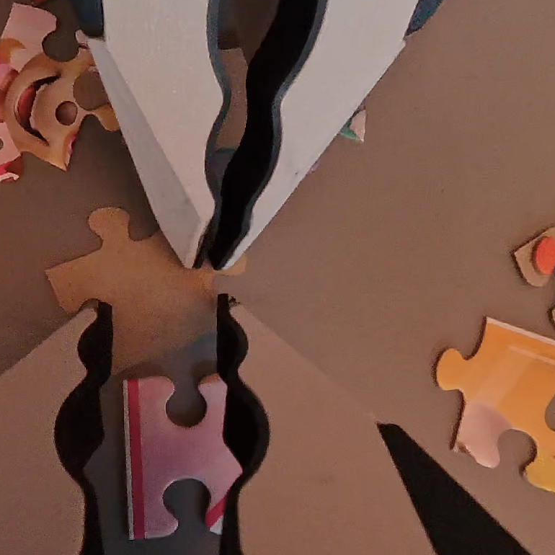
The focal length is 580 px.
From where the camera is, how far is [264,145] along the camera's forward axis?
0.133 meters

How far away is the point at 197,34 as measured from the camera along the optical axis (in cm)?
10.8

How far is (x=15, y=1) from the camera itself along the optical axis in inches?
6.55

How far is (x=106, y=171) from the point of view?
0.526 ft

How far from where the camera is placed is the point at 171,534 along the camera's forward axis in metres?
0.139

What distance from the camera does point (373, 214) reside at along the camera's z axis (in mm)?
178
